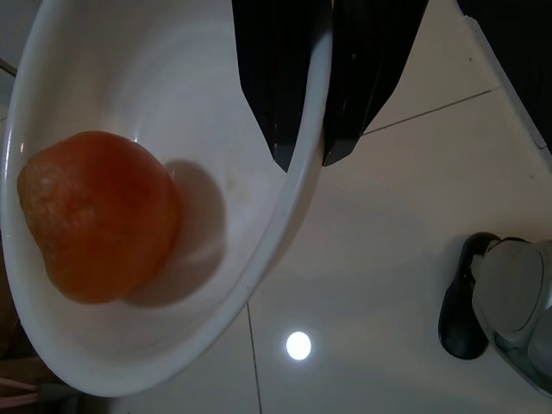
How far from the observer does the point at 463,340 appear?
21.07 inches

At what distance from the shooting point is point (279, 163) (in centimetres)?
8.2

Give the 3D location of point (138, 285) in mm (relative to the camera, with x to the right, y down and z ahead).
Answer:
(-55, 29, 137)

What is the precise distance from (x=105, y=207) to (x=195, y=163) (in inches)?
1.59

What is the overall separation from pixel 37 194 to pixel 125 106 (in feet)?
0.219

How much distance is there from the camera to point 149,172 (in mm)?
133

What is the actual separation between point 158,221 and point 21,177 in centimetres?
5.1

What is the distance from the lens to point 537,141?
581 millimetres

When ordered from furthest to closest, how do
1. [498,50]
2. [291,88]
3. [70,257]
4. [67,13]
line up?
[498,50] > [67,13] > [70,257] > [291,88]

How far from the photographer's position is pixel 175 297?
0.138 m

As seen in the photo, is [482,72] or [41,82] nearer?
[41,82]

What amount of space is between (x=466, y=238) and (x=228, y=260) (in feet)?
1.890

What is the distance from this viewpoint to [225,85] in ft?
0.466

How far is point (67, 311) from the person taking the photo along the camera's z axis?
5.50 inches

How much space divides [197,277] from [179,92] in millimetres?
82

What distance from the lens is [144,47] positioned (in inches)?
6.14

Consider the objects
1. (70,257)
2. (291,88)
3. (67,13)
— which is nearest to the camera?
(291,88)

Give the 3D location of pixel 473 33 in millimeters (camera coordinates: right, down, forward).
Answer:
(400, -364, 686)

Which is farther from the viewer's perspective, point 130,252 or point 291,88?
point 130,252

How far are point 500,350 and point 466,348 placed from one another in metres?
0.294

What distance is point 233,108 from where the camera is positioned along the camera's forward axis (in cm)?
13.4

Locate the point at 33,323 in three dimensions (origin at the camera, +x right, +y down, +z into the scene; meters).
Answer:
(-0.097, 0.044, 0.134)

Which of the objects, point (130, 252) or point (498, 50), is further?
point (498, 50)
